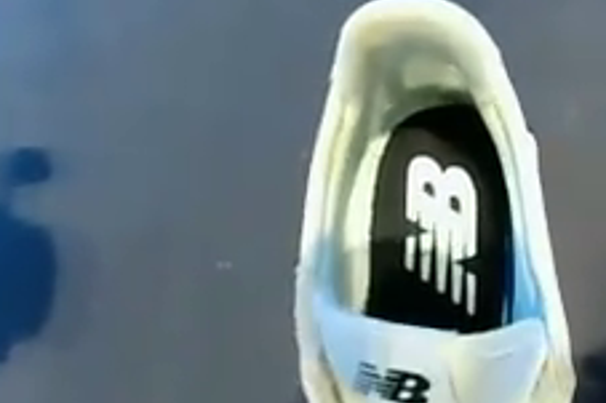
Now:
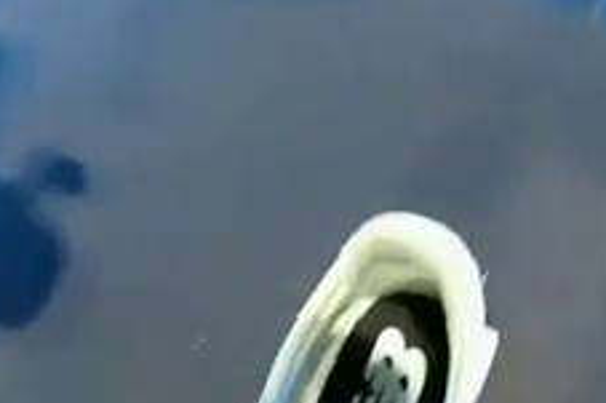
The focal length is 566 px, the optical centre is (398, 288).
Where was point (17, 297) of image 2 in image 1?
[24, 306]
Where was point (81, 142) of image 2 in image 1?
[34, 134]
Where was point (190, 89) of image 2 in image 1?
[123, 32]
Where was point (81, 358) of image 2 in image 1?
[107, 339]
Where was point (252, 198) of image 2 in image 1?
[223, 104]
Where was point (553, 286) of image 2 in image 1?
[569, 77]
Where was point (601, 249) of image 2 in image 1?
[603, 27]
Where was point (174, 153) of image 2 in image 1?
[129, 96]
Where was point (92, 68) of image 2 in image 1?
[19, 60]
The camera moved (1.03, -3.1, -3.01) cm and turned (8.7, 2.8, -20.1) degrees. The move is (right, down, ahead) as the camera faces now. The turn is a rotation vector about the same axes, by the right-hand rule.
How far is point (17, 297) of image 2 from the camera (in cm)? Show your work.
Match in image 1: (24, 306)
Lens distortion: too large to triangulate
Estimated depth: about 29.4 cm
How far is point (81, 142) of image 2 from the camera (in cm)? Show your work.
Match in image 1: (34, 134)
Lens distortion: too large to triangulate
Estimated depth: about 32.2 cm
